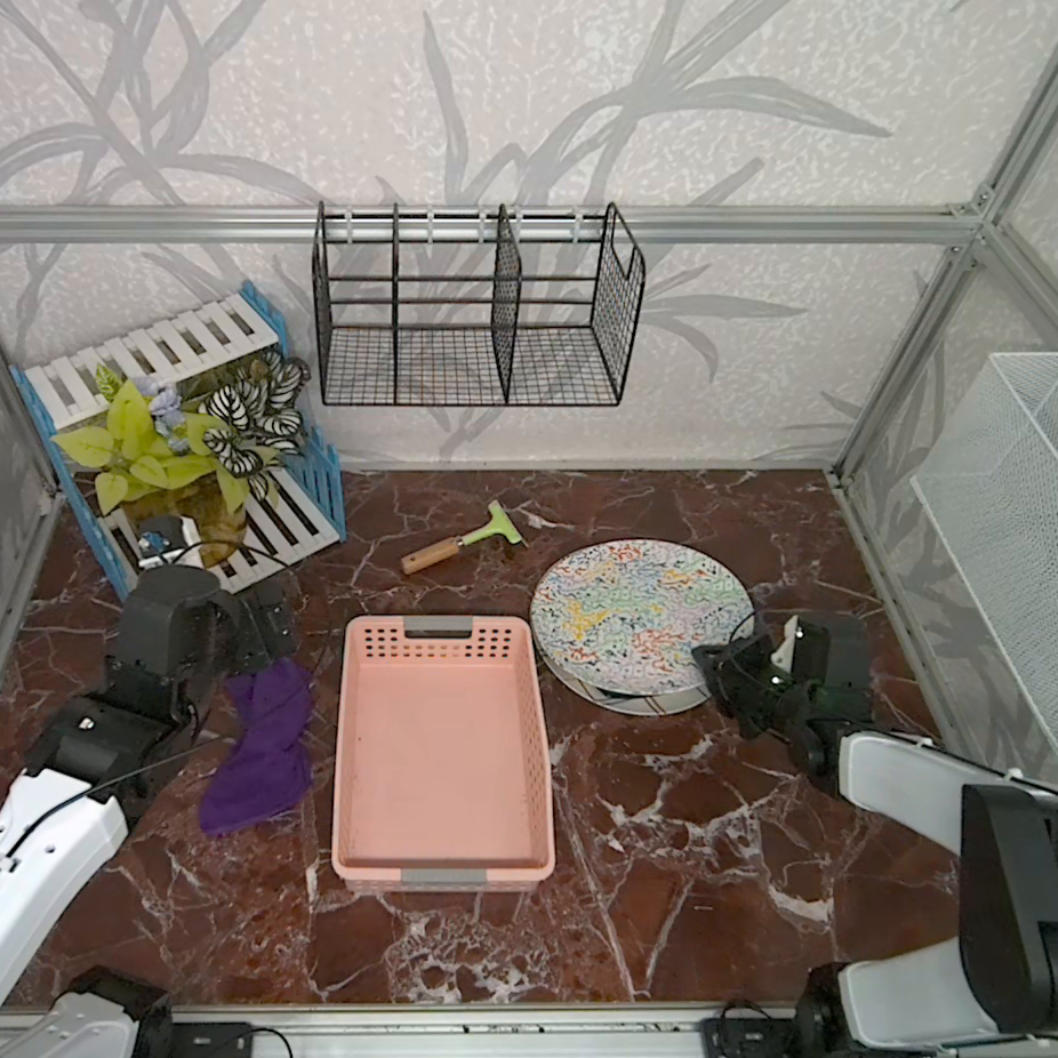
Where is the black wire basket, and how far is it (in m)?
(410, 307), 1.062 m
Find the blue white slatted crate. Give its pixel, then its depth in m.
(54, 390), 0.926 m
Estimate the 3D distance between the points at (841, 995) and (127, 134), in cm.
104.6
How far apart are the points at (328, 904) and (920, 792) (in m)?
0.55
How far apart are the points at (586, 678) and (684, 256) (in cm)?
52.7
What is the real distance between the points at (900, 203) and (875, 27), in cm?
20.7
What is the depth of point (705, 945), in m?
0.82
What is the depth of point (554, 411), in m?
1.21
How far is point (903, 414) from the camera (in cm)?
115.4
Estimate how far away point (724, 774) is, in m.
0.94
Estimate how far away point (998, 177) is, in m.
0.92
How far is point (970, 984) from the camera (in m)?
0.48
